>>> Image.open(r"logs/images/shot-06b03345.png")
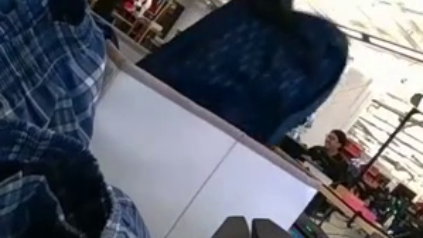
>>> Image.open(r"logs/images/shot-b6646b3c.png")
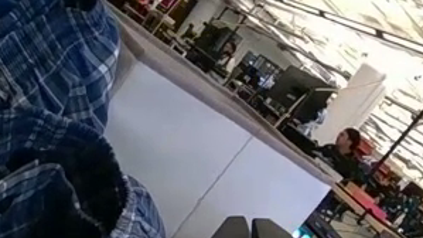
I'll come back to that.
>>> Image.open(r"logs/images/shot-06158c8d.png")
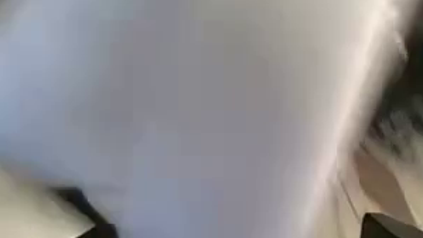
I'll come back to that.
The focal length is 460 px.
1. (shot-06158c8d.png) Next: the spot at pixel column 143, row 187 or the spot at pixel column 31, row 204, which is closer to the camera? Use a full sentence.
Checking the spot at pixel column 143, row 187 against the spot at pixel column 31, row 204, the one with less depth is the spot at pixel column 143, row 187.
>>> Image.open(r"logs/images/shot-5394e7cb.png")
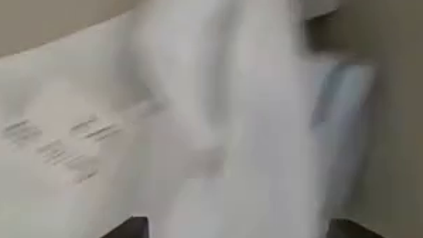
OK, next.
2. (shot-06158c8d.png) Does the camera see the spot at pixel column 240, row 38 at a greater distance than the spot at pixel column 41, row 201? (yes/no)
No.
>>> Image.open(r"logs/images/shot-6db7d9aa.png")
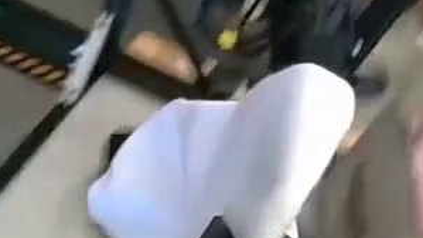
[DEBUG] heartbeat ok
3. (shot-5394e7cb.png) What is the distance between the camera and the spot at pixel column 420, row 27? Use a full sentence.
Relative to the camera, the spot at pixel column 420, row 27 sits at a depth of 27.4 centimeters.
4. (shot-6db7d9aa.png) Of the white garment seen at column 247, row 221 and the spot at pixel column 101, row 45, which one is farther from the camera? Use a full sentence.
Of the spot at pixel column 101, row 45 and the white garment seen at column 247, row 221, the one with the larger depth is the spot at pixel column 101, row 45.
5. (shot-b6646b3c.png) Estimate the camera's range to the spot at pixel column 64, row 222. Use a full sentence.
The distance from the camera to the spot at pixel column 64, row 222 is 21.9 centimeters.
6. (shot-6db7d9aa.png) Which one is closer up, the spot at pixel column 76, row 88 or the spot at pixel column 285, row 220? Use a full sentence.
Between the spot at pixel column 76, row 88 and the spot at pixel column 285, row 220, the one that comes first in depth is the spot at pixel column 285, row 220.
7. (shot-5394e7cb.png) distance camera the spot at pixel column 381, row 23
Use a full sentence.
The distance from the camera to the spot at pixel column 381, row 23 is 27.0 centimeters.
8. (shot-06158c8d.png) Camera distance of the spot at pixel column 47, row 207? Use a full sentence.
The spot at pixel column 47, row 207 has a depth from the camera of 43.1 centimeters.
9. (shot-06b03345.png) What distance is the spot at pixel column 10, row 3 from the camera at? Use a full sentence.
The picture puts the spot at pixel column 10, row 3 at a depth of 26.4 centimeters.
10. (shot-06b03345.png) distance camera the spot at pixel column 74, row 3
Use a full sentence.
The spot at pixel column 74, row 3 has a depth from the camera of 28.1 centimeters.
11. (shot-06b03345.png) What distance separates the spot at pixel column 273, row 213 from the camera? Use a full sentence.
The distance between the camera and the spot at pixel column 273, row 213 comes out to 46.4 centimeters.
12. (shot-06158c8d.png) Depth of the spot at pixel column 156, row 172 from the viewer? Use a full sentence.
The spot at pixel column 156, row 172 has a depth from the camera of 9.0 centimeters.
